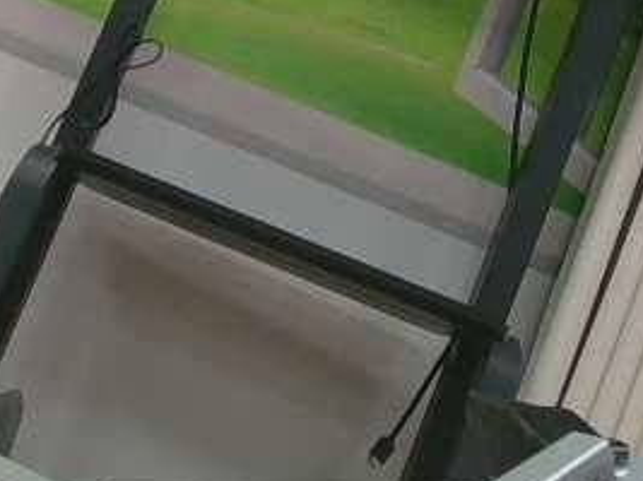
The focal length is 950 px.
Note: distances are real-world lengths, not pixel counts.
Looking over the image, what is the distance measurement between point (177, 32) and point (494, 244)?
1.572 ft

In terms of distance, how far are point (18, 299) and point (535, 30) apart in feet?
2.454

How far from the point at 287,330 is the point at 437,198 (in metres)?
0.257

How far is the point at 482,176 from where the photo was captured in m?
1.254

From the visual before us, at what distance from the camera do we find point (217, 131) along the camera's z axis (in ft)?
3.964

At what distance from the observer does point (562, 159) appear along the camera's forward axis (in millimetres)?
1122

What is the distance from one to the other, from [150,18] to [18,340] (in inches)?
17.66

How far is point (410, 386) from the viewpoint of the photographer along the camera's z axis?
1.231 m

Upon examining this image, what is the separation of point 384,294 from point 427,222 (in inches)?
13.16

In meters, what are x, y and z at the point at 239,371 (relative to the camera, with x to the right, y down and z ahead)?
(-0.106, 0.166, 1.202)

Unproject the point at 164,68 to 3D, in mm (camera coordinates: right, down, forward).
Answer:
(-204, -223, 1202)

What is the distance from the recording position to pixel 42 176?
942 mm

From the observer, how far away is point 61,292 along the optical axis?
3.850 feet

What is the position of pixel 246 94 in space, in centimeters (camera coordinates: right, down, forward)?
(-9.9, -18.9, 121.5)

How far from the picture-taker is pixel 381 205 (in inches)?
48.59

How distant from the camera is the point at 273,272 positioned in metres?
1.212

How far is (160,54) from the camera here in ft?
3.919

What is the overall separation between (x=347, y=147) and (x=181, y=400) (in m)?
0.386
